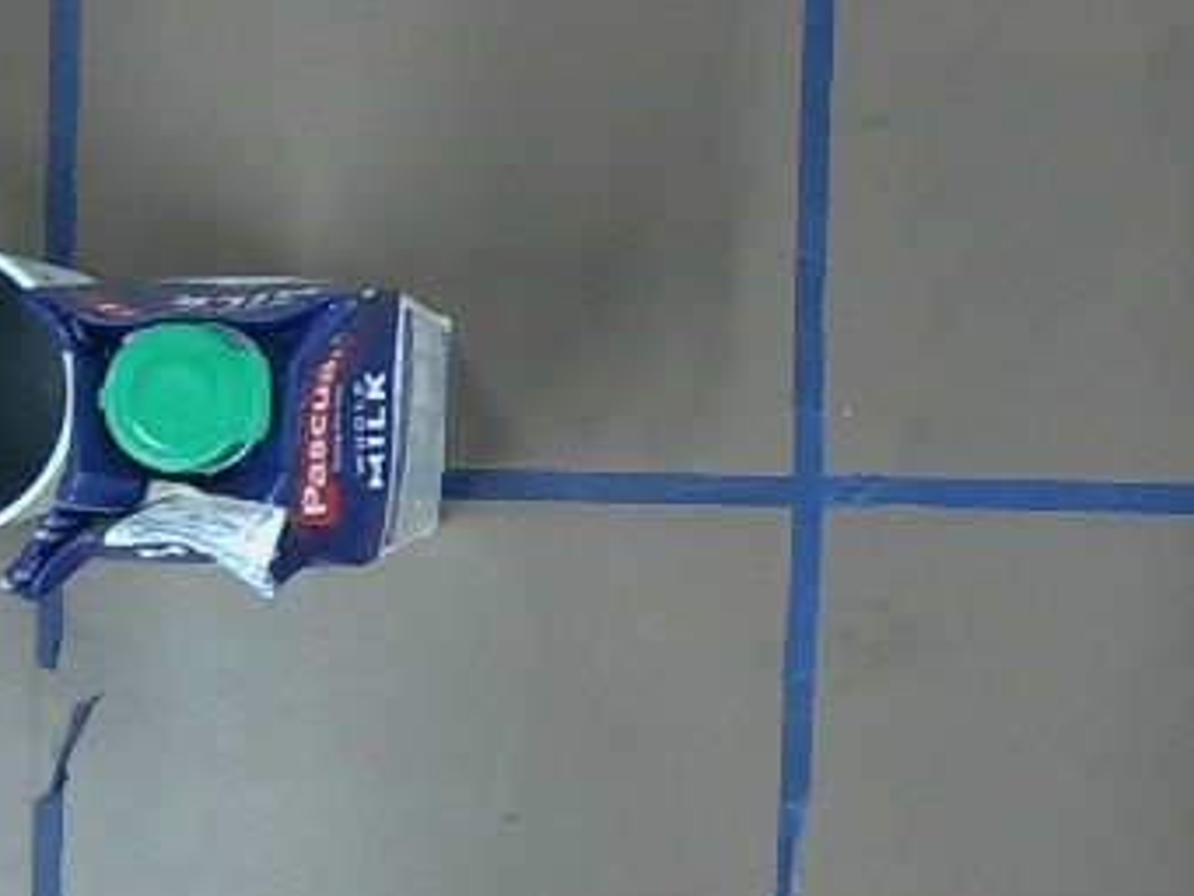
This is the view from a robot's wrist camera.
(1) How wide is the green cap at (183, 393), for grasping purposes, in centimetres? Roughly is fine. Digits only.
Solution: 3
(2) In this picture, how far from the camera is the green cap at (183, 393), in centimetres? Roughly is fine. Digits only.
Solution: 33
